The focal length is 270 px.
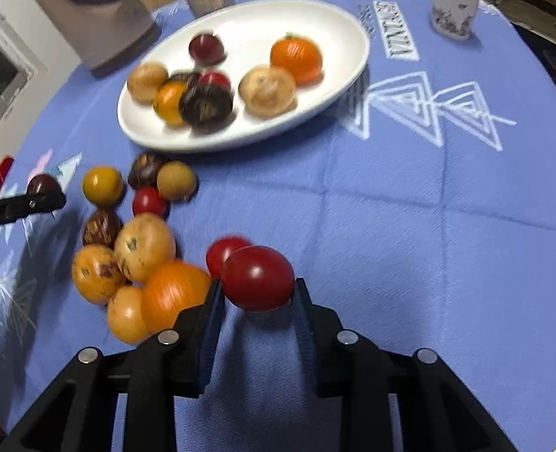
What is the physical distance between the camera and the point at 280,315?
0.494ft

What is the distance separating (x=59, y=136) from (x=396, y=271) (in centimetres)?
47.6

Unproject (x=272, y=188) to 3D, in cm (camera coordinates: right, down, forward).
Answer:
(-0.4, -2.5, 18.3)

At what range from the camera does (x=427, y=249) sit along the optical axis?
0.481ft

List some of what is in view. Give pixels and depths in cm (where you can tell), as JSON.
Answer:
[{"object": "paper cup", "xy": [454, 2]}, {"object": "red tomato", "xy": [259, 284], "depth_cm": 10.9}]

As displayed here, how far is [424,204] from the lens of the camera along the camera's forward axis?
0.157 meters

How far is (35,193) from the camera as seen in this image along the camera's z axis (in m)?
0.158

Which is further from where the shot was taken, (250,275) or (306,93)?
(306,93)

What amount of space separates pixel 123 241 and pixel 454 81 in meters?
0.318

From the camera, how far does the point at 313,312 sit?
91 mm

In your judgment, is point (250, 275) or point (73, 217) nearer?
point (250, 275)

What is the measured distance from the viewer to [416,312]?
0.442 ft

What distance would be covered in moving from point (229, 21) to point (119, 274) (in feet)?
1.059

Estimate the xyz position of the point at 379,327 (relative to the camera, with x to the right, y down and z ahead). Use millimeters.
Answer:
(58, 57, 137)

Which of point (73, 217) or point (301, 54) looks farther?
point (73, 217)

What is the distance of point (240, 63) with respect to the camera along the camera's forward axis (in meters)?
0.244

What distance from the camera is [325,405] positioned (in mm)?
125

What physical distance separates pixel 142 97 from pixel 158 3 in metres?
1.252
